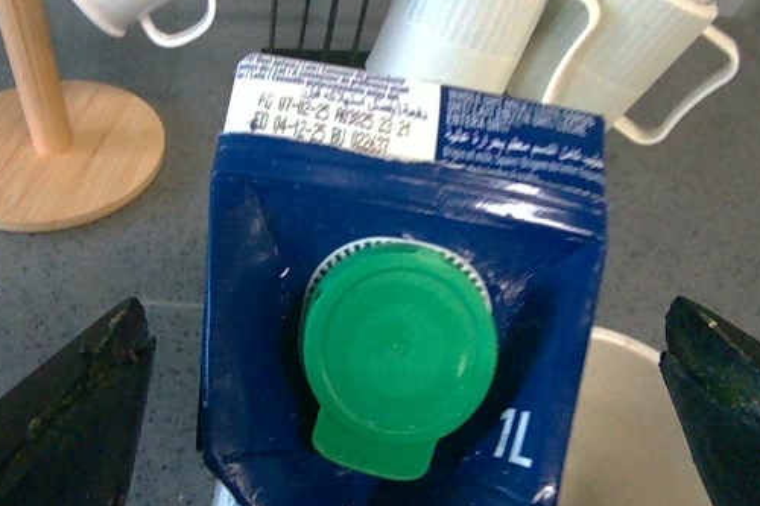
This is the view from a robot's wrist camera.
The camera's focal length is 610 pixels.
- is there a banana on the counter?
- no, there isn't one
- Estimate how far the wooden mug tree at pixel <6, 2> sits to the left or right of the gripper tips. Give it in cm. Answer in JSON. Count right as positive.
- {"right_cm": -16.7}
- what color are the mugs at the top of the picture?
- they're white.
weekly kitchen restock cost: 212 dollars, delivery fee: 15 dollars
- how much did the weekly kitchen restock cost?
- 212 dollars
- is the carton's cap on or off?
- on and closed
